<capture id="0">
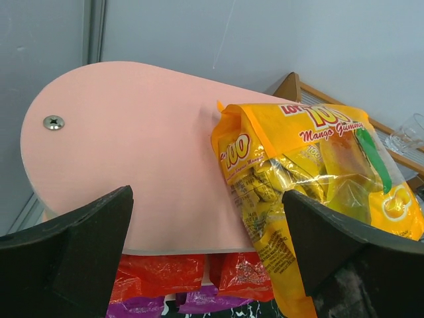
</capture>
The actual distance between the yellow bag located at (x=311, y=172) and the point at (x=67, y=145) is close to 0.172 metres.
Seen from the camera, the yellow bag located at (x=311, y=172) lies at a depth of 0.179 metres.
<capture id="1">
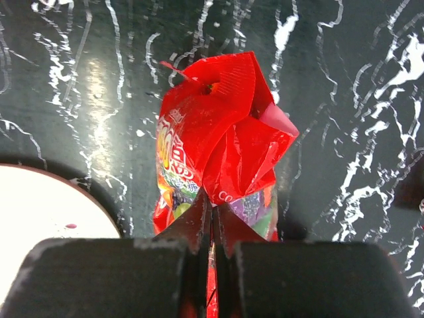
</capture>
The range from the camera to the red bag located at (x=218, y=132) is 0.115 metres.
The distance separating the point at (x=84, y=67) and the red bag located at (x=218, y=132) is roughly 0.165 metres.
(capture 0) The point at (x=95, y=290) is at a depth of 0.099 metres.
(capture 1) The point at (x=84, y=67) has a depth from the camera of 0.217 metres.
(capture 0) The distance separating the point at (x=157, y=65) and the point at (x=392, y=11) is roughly 0.430 metres.
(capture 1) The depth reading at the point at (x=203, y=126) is 0.124 metres.
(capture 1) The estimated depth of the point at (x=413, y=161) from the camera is 0.281 metres.
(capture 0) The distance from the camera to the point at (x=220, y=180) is 0.218 metres.
